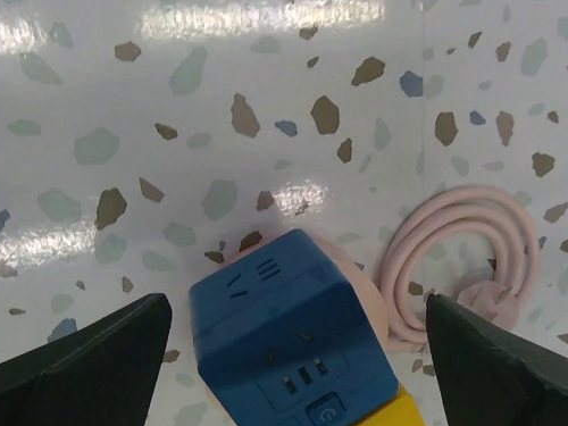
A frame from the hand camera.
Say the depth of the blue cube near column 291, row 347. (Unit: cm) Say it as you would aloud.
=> fifteen centimetres
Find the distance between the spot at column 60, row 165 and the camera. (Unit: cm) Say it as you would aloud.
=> twenty centimetres
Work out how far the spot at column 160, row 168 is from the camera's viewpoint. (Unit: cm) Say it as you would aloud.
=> twenty-one centimetres
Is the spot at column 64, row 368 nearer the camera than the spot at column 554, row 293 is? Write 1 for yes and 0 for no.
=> 1
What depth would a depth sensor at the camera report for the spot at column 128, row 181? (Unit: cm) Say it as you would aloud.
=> twenty-one centimetres
